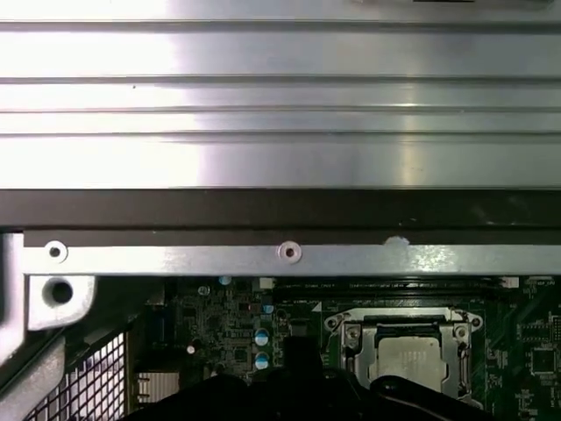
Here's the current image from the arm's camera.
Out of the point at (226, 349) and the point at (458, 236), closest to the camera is the point at (458, 236).
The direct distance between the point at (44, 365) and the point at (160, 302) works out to 117mm.
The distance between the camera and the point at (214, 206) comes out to 73mm.
